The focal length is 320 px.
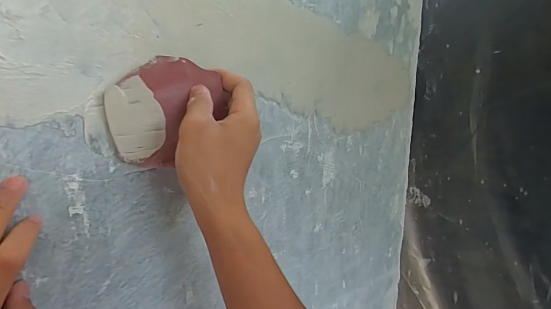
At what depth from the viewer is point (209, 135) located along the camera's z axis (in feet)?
0.784

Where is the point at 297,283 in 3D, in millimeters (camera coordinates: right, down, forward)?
(32, 190, 469)

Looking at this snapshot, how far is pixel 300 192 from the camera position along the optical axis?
0.456 meters

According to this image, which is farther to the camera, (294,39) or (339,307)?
(339,307)

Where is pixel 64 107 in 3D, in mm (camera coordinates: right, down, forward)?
(-166, -37, 252)

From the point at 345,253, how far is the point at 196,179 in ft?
1.278

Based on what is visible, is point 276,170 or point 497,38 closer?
point 276,170

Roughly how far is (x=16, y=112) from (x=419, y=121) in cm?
70.6

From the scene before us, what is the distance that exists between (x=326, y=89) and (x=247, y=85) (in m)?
0.216

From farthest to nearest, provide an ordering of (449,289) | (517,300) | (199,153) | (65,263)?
(449,289) > (517,300) > (65,263) > (199,153)

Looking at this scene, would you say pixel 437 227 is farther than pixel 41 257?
Yes

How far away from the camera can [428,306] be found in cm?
82.1

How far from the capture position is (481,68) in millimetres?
607

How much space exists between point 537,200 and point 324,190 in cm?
46.3

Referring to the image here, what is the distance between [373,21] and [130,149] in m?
0.442

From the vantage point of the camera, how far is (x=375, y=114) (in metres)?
0.568

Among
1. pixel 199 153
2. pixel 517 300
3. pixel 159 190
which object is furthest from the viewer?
pixel 517 300

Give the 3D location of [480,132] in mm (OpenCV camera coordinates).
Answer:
(406, -43, 636)

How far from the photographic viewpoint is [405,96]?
634mm

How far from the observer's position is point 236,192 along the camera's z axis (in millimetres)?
251

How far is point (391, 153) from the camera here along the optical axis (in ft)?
2.014

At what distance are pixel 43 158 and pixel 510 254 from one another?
0.803 metres

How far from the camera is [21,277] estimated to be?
24.2 cm
